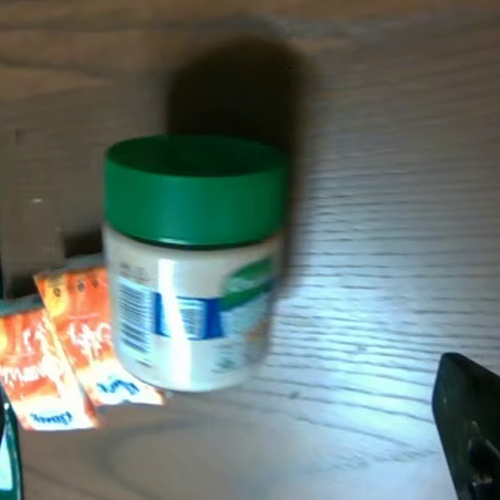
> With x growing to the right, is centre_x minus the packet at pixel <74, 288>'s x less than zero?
no
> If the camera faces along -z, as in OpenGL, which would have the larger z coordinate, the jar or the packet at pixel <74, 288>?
the jar
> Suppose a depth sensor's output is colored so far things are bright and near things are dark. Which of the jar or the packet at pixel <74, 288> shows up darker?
the jar
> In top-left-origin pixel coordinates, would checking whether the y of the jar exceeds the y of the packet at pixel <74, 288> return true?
no
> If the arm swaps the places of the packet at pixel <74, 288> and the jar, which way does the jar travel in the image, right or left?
left
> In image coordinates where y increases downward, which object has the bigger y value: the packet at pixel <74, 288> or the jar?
the packet
